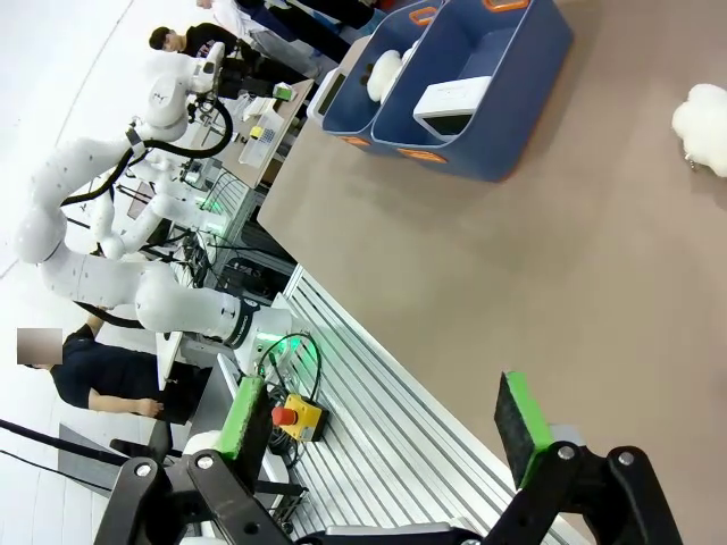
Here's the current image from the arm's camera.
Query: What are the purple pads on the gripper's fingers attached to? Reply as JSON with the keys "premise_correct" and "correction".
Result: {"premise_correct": false, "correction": "The pads on the gripper's black fingers are green, not purple."}
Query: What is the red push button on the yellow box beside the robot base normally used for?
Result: It is normally used to stop the machine quickly in an emergency.
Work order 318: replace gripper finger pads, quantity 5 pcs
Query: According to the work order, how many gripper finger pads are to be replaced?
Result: The work order calls for 5 pcs.
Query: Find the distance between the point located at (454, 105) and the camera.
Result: 43cm.
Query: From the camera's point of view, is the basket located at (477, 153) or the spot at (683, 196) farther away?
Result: The basket located at (477, 153).
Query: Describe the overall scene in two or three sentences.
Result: A gripper reaches over a brown tabletop that holds blue storage bins and a fluffy white item. Beyond the table's ridged metal edge are white robot arms, cables and cluttered workstations. Several people are in the background of the bright room.
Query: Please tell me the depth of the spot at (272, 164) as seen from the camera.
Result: 171cm.
